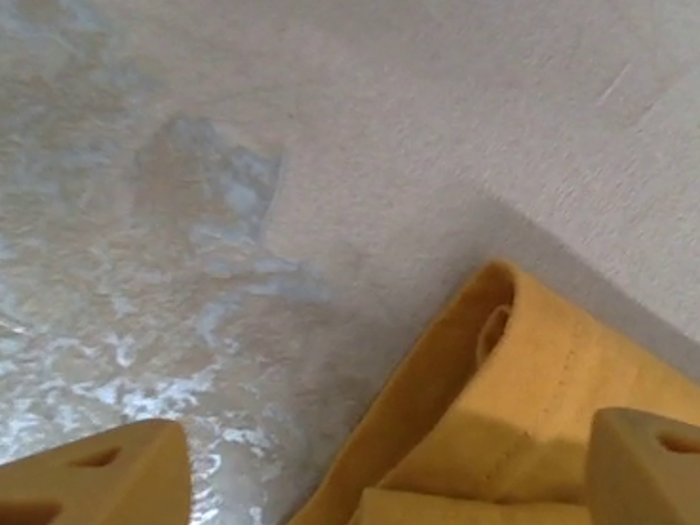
Q1. Q: how far are the fingertips from the mustard-yellow cloth at 446,524?
A1. 3.8 centimeters

